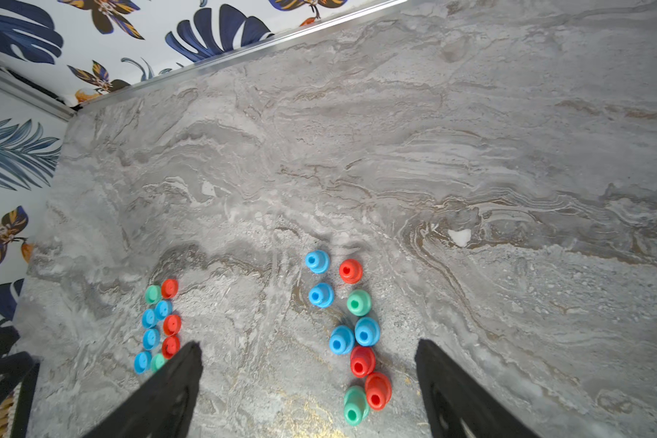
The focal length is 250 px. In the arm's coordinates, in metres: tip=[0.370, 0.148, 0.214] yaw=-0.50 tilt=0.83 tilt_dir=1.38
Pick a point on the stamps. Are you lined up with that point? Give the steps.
Stamps: at (341, 338)
Where the gripper would land if lowered vertically: (367, 322)
Error right in the picture ≈ -0.025 m
Error up in the picture ≈ -0.014 m
Picture right, in the arm's axes = (cos(yaw), sin(yaw)) = (cos(-0.50), sin(-0.50)) = (0.878, -0.479)
Picture up, in the arm's axes = (-sin(yaw), cos(yaw)) = (0.479, 0.878)
Move = error right × picture right + error up × picture up = -0.025 × (0.878, -0.479) + (-0.014) × (0.479, 0.878) = (-0.029, 0.000) m
New position = tip + move = (0.370, 0.148) + (-0.029, 0.000) = (0.341, 0.148) m
Distance to move = √((-0.029)² + 0.000²) = 0.029 m
Lined up (within 0.02 m)? 0.029 ≥ 0.02, so no
